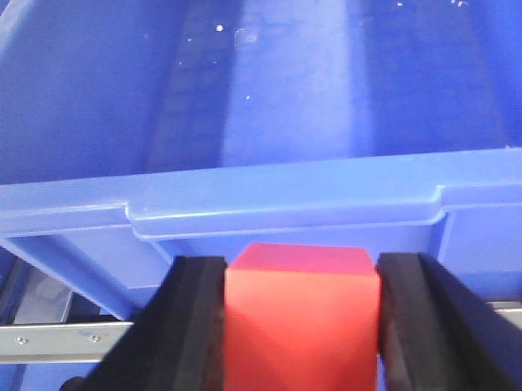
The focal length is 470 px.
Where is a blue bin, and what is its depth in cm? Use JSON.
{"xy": [203, 102], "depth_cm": 45.6}
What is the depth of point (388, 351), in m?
0.079
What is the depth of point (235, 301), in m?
0.094
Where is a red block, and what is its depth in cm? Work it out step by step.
Pixel: (299, 340)
Opposite edges: (225, 322), (377, 324)
Span in the image = √((377 − 225)² + (324 − 322)²) = 152 px
Physical span ≈ 3.0 cm
Distance from the camera = focal length × physical span ÷ span in the image = 470 × 3.0 ÷ 152 = 9.3 cm
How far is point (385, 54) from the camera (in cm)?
46.5
